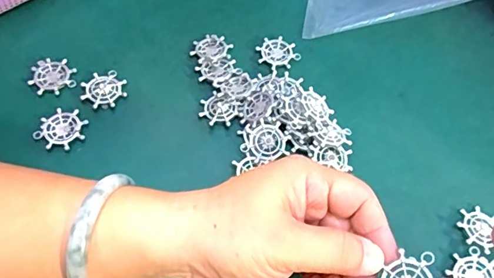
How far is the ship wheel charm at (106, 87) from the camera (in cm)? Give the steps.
Edges: (80, 96), (126, 96)
True span ≈ 3.5 cm
Span in pixels = 126 − 80 = 46 px
Focal length ≈ 440 px
Depth = focal length × true span / span in pixels = 440 × 3.5 / 46 = 33.5 cm
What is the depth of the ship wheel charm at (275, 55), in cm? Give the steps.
Edges: (259, 58), (300, 58)
True span ≈ 3.4 cm
Span in pixels = 300 − 259 = 41 px
Depth = focal length × true span / span in pixels = 440 × 3.4 / 41 = 36.5 cm
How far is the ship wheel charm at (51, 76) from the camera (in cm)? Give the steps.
Edges: (27, 82), (76, 82)
True span ≈ 3.7 cm
Span in pixels = 76 − 27 = 49 px
Depth = focal length × true span / span in pixels = 440 × 3.7 / 49 = 33.2 cm
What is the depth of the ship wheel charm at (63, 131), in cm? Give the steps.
Edges: (32, 136), (85, 136)
True span ≈ 3.7 cm
Span in pixels = 85 − 32 = 53 px
Depth = focal length × true span / span in pixels = 440 × 3.7 / 53 = 30.7 cm
